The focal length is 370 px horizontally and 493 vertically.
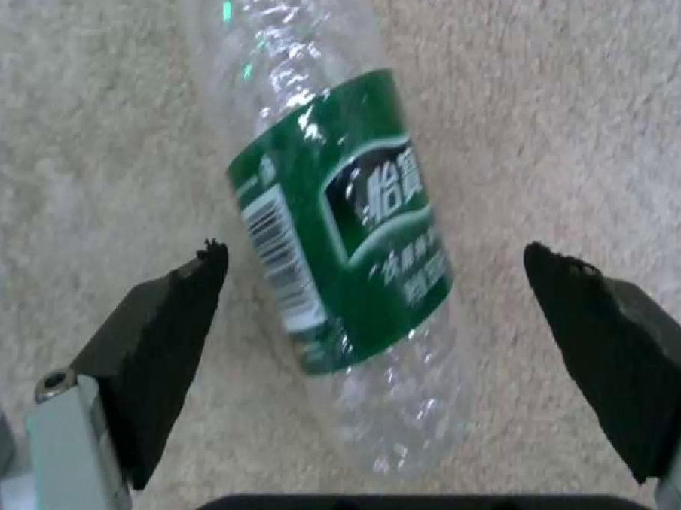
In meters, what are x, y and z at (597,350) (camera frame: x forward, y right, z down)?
(0.092, 0.066, 0.018)

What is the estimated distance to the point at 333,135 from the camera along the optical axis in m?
0.105

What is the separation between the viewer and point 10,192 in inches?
6.12

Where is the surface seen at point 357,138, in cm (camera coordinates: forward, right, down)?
(10.6, 0.5, -2.5)

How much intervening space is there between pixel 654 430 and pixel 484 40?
0.129 m

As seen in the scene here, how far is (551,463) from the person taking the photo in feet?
0.628

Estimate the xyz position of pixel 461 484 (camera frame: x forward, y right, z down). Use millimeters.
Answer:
(188, 63, 90)

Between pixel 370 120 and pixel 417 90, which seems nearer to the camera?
pixel 370 120

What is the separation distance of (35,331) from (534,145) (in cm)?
23.4

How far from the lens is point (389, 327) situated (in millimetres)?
111

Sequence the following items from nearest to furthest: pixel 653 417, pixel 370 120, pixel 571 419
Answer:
pixel 653 417, pixel 370 120, pixel 571 419

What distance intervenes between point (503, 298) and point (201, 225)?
0.472 feet

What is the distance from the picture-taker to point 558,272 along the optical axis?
0.106 metres

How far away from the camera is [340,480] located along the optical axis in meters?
0.183

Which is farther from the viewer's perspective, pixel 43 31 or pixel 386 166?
pixel 43 31

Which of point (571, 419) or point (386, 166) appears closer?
point (386, 166)

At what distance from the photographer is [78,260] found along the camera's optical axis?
6.34 inches

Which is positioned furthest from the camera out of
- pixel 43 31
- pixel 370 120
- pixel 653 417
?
pixel 43 31

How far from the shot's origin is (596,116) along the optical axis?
167mm

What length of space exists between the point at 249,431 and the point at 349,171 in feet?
0.389

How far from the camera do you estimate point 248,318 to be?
16.9 centimetres

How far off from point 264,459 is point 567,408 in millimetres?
157

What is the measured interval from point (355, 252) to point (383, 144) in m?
0.025
